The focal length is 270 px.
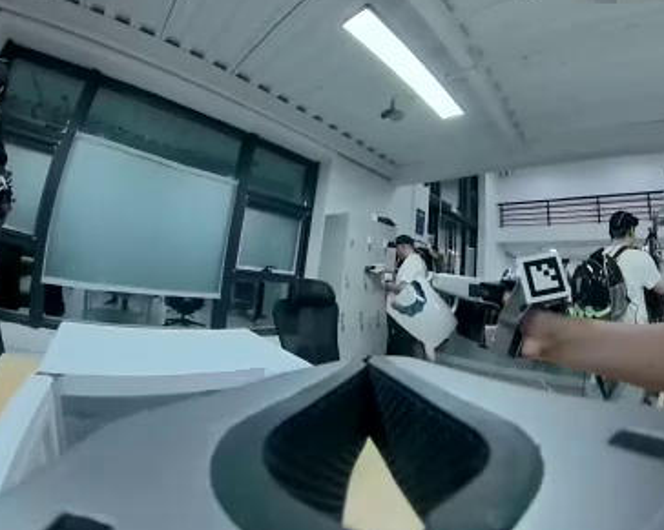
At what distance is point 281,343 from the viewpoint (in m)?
1.57

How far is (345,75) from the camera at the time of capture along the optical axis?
2.12 m

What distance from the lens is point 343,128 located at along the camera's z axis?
312.3 centimetres

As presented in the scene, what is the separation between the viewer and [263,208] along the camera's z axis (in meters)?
3.15

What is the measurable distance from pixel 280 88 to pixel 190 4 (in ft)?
3.87

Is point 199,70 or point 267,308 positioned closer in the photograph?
point 199,70

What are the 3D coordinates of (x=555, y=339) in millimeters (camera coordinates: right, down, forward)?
(280, 106, 285)

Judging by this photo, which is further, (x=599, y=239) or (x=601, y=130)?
(x=599, y=239)

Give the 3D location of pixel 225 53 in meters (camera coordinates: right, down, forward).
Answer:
(-1.008, -1.824, 1.960)

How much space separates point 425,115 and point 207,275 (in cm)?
287.8

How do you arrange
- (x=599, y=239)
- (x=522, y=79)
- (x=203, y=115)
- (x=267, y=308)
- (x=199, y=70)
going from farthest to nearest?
(x=599, y=239) > (x=267, y=308) > (x=203, y=115) > (x=199, y=70) > (x=522, y=79)

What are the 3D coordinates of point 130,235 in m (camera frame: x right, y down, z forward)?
(-1.860, -0.214, 2.286)

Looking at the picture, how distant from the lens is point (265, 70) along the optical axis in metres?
2.16

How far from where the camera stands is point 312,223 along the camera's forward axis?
3.48m

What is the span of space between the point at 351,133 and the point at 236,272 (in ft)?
7.14

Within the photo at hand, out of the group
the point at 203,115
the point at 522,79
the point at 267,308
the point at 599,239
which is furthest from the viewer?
the point at 599,239

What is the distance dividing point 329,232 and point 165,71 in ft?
7.72

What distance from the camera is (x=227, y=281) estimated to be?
9.521 ft

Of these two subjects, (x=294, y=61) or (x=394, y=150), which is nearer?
(x=294, y=61)

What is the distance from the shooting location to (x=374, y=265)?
3320mm

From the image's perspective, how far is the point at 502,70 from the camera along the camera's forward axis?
1634mm

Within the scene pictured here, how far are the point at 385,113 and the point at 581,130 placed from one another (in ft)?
7.58

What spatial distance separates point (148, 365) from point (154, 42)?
9.014 feet
